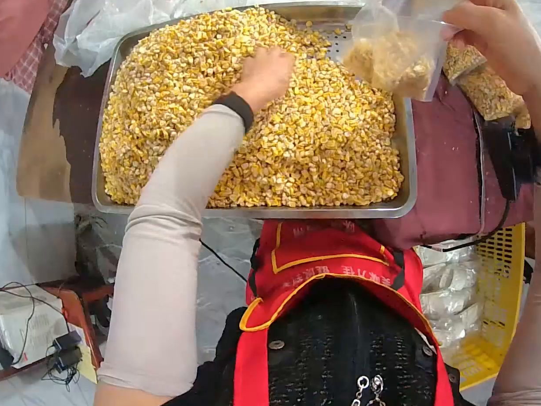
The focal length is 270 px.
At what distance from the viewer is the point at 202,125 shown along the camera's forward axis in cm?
26.1

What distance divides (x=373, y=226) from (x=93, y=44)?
0.698m

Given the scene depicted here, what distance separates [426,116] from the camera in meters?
0.402

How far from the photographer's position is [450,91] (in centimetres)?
39.3

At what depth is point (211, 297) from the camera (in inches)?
45.28

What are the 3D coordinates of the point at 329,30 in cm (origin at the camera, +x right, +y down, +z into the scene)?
(10.9, -32.9, 42.7)

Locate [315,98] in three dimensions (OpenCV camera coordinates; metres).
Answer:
(0.071, -0.169, 0.408)

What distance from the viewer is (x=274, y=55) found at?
1.209 feet

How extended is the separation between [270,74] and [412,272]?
0.396 meters

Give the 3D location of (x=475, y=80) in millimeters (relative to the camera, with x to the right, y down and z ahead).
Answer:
(370, -220, 343)

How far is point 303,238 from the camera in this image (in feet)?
1.566

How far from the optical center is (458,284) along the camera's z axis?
2.759 feet

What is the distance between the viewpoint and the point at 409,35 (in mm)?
240

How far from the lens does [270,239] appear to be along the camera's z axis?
1.683 feet
